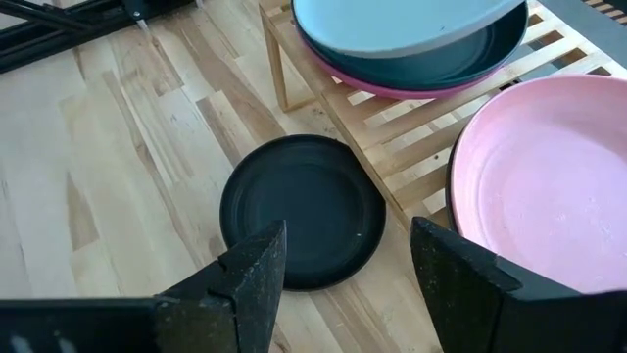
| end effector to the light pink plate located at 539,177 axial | 113 millimetres |
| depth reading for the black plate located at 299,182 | 417 millimetres |
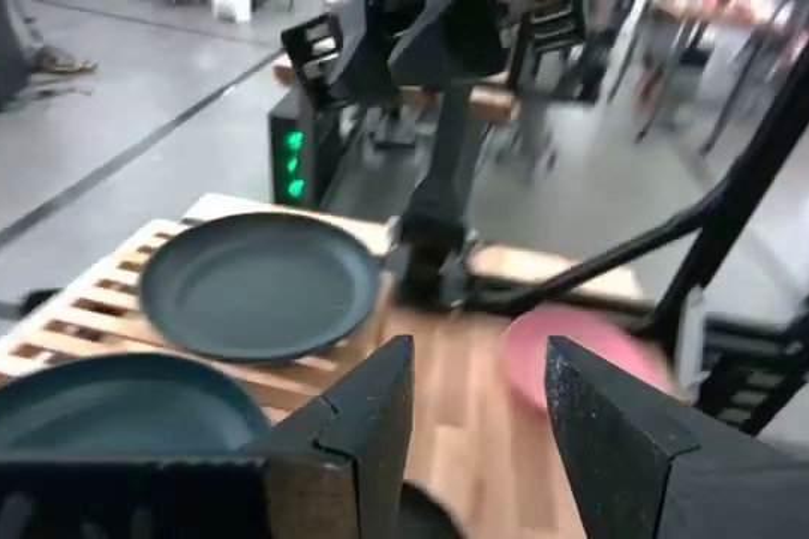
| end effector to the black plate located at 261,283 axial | 299 millimetres |
